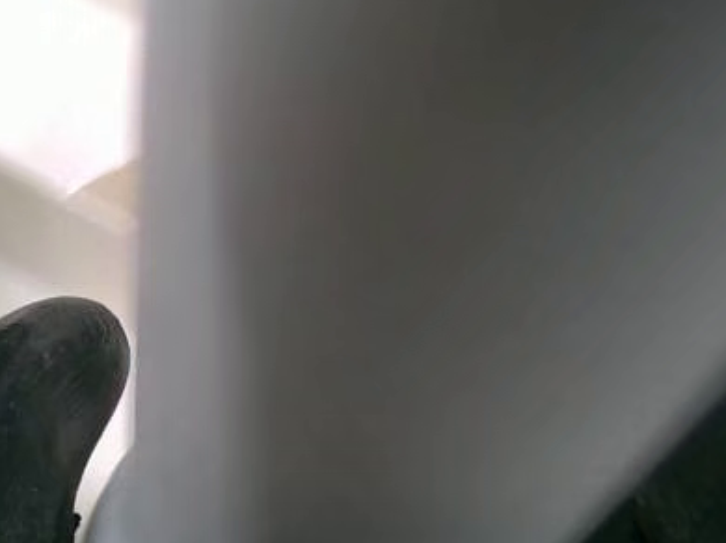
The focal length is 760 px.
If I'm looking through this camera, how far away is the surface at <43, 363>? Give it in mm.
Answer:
67mm.
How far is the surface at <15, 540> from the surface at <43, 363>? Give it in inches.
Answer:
0.6in.
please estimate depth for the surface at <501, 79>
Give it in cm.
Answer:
4.7cm.
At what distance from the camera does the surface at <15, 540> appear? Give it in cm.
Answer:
6.7cm.
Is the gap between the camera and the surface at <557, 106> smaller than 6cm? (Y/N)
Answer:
Y.
